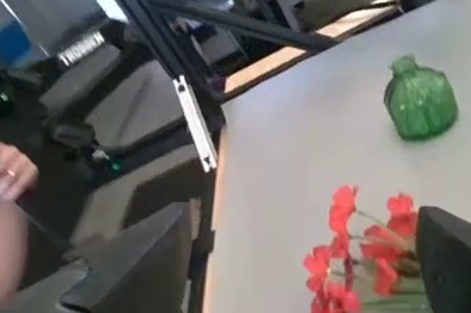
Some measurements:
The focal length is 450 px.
the round green vase depth - 443 millimeters
the round green vase real width - 61 millimeters
